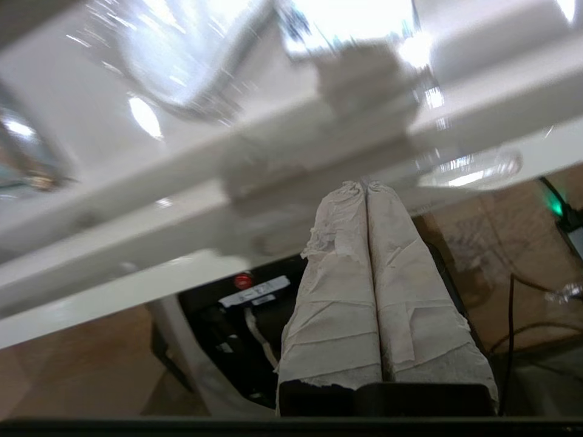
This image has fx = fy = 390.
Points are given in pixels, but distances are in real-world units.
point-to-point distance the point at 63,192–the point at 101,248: 64 mm
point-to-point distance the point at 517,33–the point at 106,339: 1194 mm
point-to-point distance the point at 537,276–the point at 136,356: 1069 mm
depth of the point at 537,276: 839 mm
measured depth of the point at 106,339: 1133 mm
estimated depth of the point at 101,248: 407 mm
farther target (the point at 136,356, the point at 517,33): the point at 136,356
